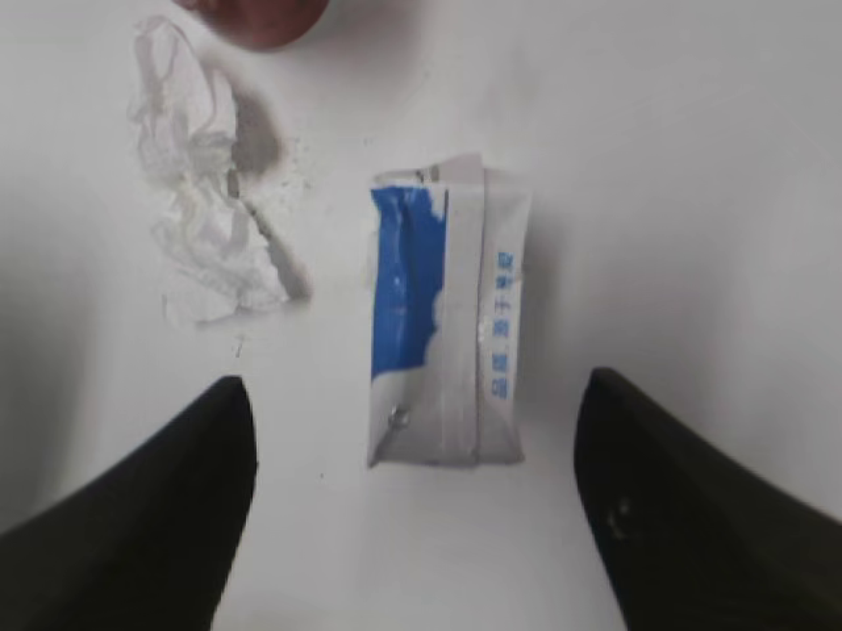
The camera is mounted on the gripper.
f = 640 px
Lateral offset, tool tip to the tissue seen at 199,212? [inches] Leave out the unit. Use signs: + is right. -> -2.9
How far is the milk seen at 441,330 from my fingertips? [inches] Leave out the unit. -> 1.1
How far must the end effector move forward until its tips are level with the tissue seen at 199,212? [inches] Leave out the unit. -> 4.6
